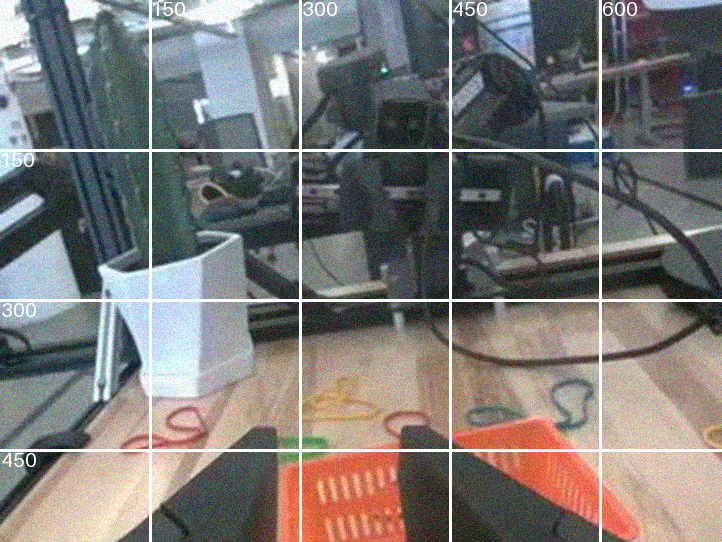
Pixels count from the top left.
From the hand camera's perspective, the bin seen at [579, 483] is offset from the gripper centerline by one hundred twenty-four millimetres down.
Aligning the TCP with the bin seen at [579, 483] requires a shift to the right.
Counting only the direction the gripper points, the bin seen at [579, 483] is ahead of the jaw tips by one hundred eighty-one millimetres.
